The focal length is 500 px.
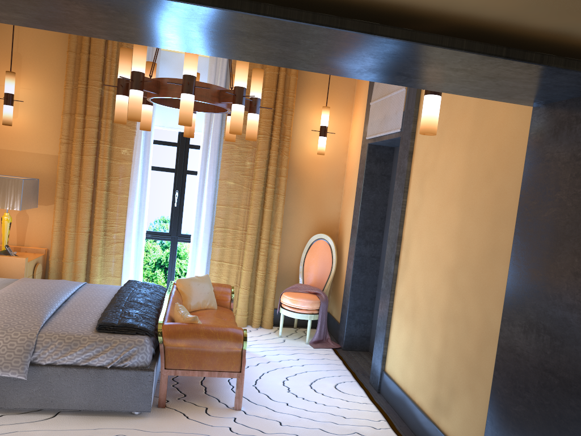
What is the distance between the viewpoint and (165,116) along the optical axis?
573 centimetres

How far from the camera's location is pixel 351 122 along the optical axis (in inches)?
232

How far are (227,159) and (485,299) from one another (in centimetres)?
341

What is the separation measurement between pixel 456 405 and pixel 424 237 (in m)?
1.21

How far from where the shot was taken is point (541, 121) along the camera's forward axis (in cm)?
221

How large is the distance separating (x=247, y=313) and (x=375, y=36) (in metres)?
4.48

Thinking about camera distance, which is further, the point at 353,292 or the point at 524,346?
the point at 353,292

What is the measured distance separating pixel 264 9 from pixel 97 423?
2.79 m

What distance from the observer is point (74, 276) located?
5.32 metres

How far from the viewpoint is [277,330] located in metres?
5.70

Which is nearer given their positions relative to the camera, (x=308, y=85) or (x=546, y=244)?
(x=546, y=244)

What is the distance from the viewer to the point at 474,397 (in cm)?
290

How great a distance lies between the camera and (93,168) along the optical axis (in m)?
5.26

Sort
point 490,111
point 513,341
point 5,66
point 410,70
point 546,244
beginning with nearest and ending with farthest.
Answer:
point 410,70, point 546,244, point 513,341, point 490,111, point 5,66

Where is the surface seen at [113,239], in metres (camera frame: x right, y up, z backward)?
(-1.90, -0.12, -5.42)

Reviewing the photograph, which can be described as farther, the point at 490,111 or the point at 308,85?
the point at 308,85

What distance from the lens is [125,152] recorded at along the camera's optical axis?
533 centimetres

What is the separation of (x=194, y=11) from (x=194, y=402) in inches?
114

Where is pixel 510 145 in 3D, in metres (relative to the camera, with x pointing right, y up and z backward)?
(1.22, 0.46, -2.79)

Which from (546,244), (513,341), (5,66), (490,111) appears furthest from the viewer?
(5,66)

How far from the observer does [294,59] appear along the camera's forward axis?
1922 mm

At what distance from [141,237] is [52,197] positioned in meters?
1.02

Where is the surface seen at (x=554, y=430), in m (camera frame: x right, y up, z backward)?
(1.03, -0.78, -1.95)
